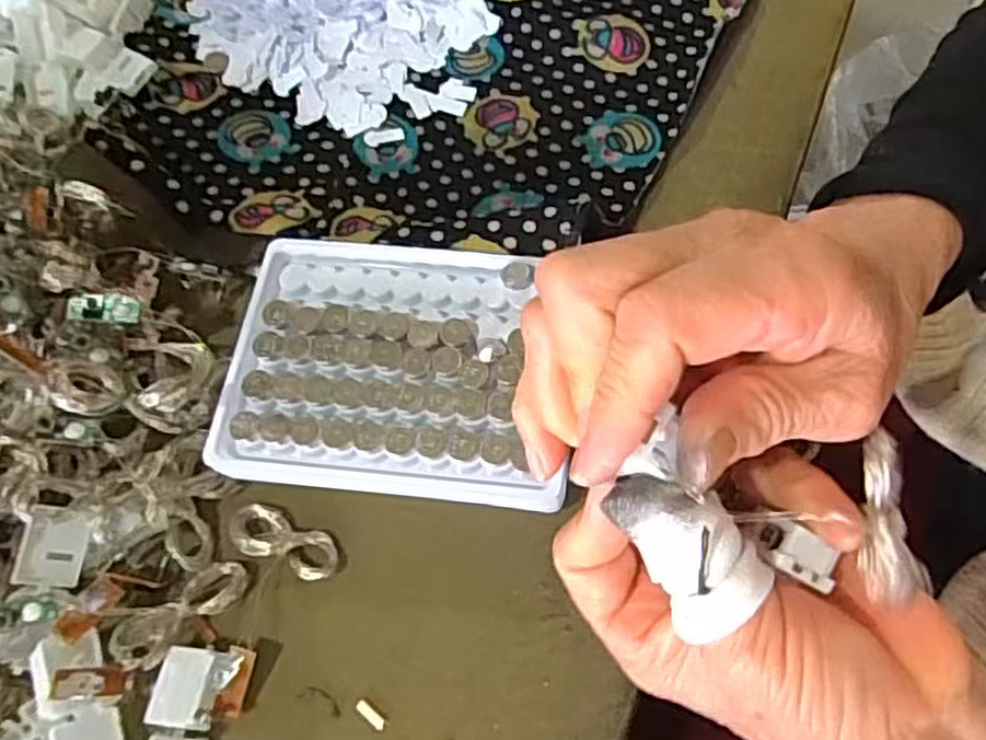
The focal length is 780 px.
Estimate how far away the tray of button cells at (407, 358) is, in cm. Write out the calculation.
Edge pixels: (207, 466), (566, 466)
Actual size ≈ 13.7 cm
Apparent size = 566 − 207 = 359 px
Distance = focal length × actual size ÷ apparent size = 780 × 13.7 ÷ 359 = 29.8 cm
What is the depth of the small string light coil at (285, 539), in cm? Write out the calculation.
Edge pixels: (229, 519), (342, 565)
Actual size ≈ 4.5 cm
Apparent size = √((342 − 229)² + (565 − 519)²) = 122 px
Distance = focal length × actual size ÷ apparent size = 780 × 4.5 ÷ 122 = 28.8 cm
